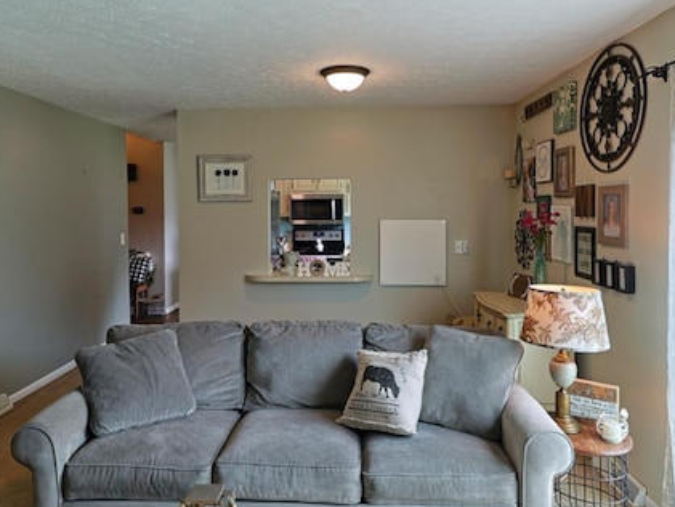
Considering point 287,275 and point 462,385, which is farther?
point 287,275

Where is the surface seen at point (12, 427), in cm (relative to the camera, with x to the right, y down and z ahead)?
(-226, 120, 372)

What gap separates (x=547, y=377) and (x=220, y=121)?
345 cm

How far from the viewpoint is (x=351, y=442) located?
7.59 feet

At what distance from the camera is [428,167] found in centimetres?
485

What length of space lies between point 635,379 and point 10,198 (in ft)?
14.4

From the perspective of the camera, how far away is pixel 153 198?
7.97 meters

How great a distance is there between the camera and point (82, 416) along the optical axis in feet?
7.74

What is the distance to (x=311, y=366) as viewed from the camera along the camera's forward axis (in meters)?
2.75

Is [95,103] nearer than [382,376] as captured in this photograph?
No

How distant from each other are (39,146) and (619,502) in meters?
4.77

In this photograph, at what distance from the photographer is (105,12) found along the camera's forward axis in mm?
2508

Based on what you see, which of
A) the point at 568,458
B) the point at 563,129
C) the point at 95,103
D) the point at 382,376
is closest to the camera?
the point at 568,458

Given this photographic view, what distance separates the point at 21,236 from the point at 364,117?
9.97 feet

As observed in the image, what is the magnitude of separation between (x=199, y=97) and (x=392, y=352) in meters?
2.80

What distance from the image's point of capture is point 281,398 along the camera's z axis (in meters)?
2.74

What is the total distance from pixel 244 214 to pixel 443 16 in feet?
9.26

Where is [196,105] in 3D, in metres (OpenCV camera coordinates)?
(-1.25, -1.31, 4.65)

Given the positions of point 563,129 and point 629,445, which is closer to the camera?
point 629,445

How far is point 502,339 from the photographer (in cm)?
260

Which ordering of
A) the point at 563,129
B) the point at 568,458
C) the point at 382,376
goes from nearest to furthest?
1. the point at 568,458
2. the point at 382,376
3. the point at 563,129

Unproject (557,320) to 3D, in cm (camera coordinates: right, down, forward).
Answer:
(98, 29, 238)

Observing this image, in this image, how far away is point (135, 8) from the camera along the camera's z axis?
8.11 ft
